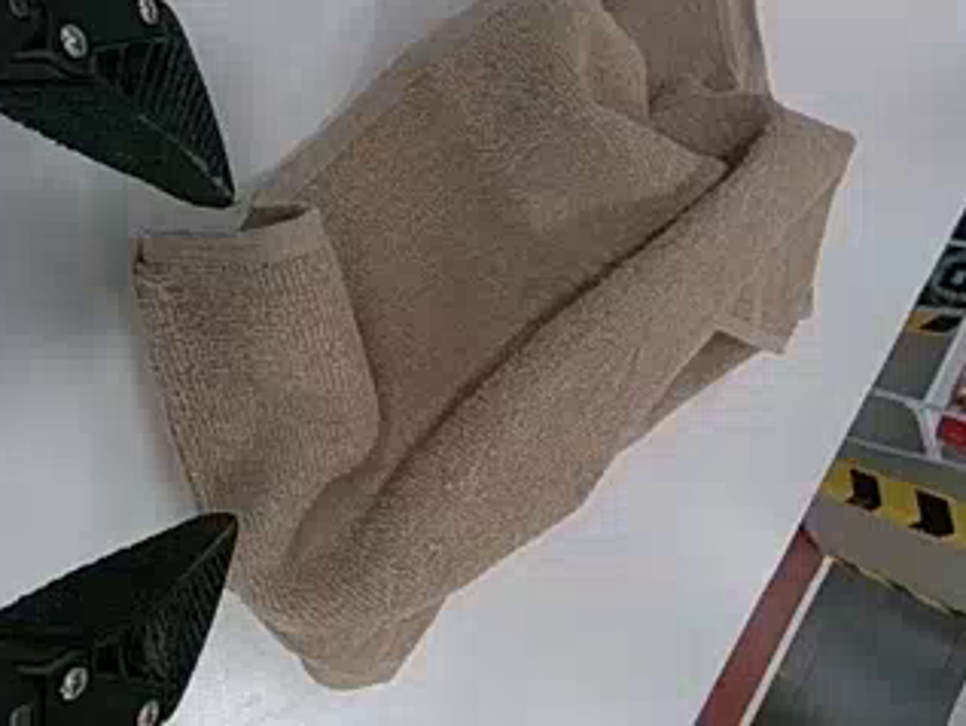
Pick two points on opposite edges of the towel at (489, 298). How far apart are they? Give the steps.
Real size: about 25.9 cm
Edges: (203, 502), (772, 99)
Apparent size = sqrt((772 - 203)^2 + (502 - 99)^2) = 697 px
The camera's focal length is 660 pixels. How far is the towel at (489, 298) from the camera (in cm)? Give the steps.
Depth = focal length * real size / apparent size = 660 * 25.9 / 697 = 24.5 cm
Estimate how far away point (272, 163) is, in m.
0.23
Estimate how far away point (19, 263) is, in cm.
18.8
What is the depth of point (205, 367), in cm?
19.1
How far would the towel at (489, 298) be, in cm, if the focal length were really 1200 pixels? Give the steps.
Depth = focal length * real size / apparent size = 1200 * 25.9 / 697 = 44.6 cm
